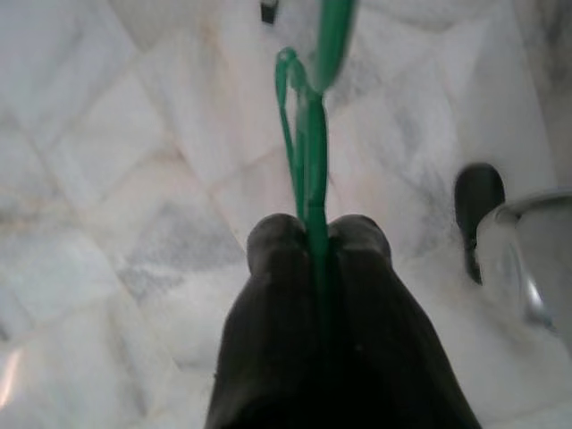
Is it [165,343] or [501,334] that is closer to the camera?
[501,334]

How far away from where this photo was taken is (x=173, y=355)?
2.351 feet

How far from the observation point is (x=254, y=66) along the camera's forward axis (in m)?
0.609

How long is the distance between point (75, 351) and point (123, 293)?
0.659 feet

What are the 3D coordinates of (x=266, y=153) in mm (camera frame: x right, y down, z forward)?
(-40, -105, 626)

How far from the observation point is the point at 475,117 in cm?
56.5

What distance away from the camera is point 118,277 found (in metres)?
0.715

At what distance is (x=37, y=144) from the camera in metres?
0.710

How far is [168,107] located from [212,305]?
1.212 ft

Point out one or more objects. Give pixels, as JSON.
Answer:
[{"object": "green hanger", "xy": [308, 134]}, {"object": "marble floor", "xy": [108, 161]}]

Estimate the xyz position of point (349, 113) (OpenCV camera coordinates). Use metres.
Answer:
(0.097, -0.164, 0.593)

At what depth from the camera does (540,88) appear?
546 millimetres

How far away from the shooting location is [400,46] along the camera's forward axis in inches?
22.37

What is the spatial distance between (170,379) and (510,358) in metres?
0.629

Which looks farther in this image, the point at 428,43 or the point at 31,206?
the point at 31,206

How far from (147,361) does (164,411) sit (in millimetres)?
115

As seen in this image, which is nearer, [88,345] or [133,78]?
[133,78]

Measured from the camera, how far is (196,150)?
64.7 centimetres
